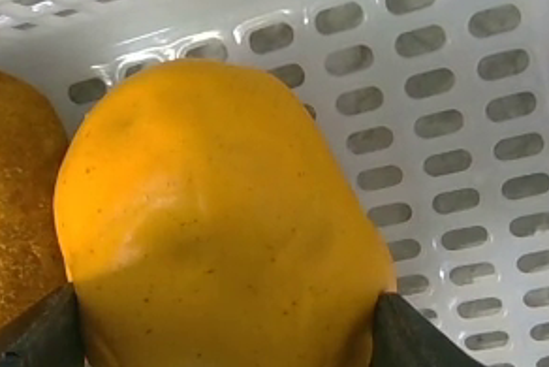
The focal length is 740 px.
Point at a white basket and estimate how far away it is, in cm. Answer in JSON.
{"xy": [540, 51], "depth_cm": 15.6}
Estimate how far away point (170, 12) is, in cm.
16.3
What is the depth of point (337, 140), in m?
0.17
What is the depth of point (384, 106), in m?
0.17
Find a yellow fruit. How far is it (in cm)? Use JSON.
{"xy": [222, 258], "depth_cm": 12.6}
